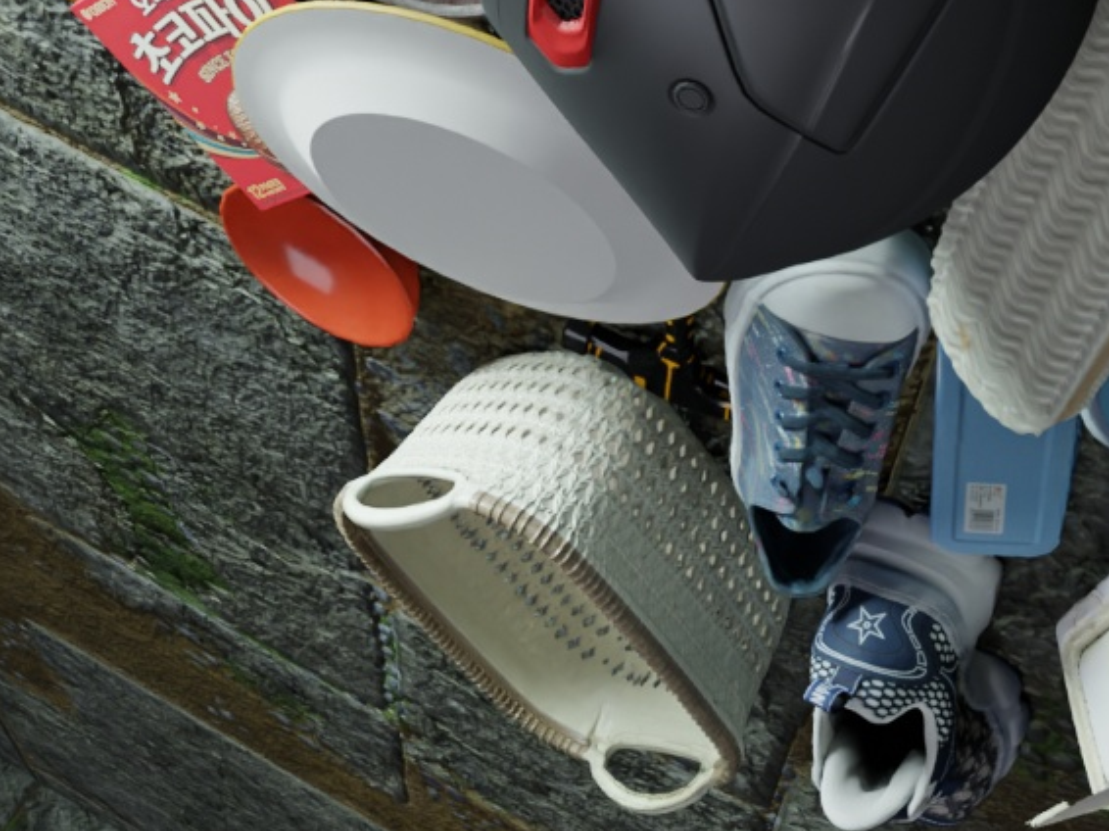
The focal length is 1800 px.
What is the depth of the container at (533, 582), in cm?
96.3
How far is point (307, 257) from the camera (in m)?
0.943
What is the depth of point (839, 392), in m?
0.750
